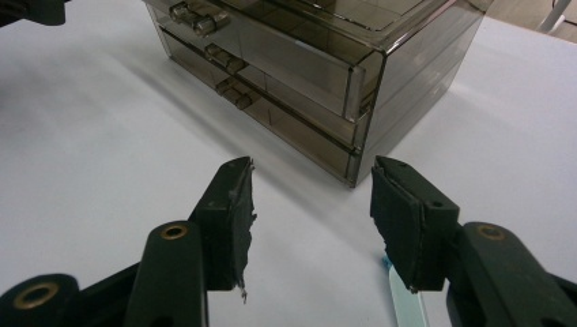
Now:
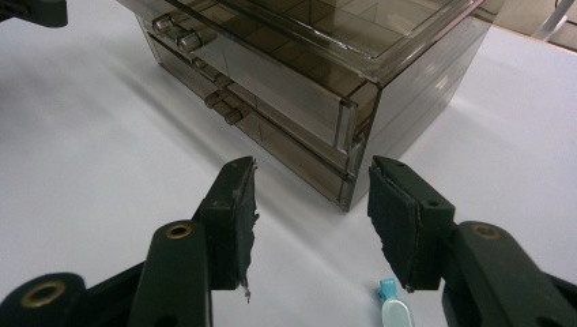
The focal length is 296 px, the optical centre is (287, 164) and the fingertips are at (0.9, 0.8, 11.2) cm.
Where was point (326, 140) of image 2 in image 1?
[335, 110]
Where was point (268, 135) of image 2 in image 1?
[277, 119]
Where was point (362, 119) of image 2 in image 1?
[368, 92]
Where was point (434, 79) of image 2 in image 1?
[433, 59]
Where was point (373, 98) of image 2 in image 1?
[378, 69]
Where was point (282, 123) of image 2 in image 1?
[292, 104]
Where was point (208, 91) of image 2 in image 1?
[219, 79]
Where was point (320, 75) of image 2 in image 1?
[331, 48]
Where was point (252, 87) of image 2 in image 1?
[265, 68]
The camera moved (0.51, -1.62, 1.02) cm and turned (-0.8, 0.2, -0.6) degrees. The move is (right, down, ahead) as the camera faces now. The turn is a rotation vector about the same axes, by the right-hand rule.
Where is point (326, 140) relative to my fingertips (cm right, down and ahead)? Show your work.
Same point in image 1: (335, 110)
Lens distortion: small
Corrected for the turn = (335, 110) rotated by (0.8, -0.2, 0.6) degrees = (335, 106)
Shift in y = 106 - 140 = -34 px
Pixels from centre = 106 - 164 = -58 px
Depth = (focal length * move down - pixels from centre * move ahead) / shift = (296 * (-1.62) - (-58) * 1.02) / (-34) = (-479.52 - (-59.16)) / (-34) = -420.36 / (-34) = 12.4 cm
Right of the camera = (x - centre x) * depth / focal length = (326 - 287) * 12.4 / 296 = 1.6 cm
Down from the camera = (y - centre y) * depth / focal length = (140 - 164) * 12.4 / 296 = -1.0 cm
From the fingertips = (right, down, depth) - fingertips = (1.6, -1.0, 12.4) - (0.9, 0.8, 11.2) = (0.7, -1.8, 1.2) cm
Would closing now pinch that exact spot? no
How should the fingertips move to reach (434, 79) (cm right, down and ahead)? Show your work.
Same point in image 1: (433, 59)
Lens distortion: small
Corrected for the turn = (433, 59) rotated by (0.8, -0.2, 0.6) degrees = (434, 56)
Shift in y = 56 - 79 = -23 px
Pixels from centre = 56 - 164 = -108 px
Depth = (focal length * move down - pixels from centre * move ahead) / shift = (296 * (-1.62) - (-108) * 1.02) / (-23) = (-479.52 - (-110.16)) / (-23) = -369.36 / (-23) = 16.1 cm
Right of the camera = (x - centre x) * depth / focal length = (434 - 287) * 16.1 / 296 = 8.0 cm
Down from the camera = (y - centre y) * depth / focal length = (79 - 164) * 16.1 / 296 = -4.6 cm
From the fingertips = (right, down, depth) - fingertips = (8.0, -4.6, 16.1) - (0.9, 0.8, 11.2) = (7.1, -5.4, 4.9) cm
Would closing now pinch that exact spot? no
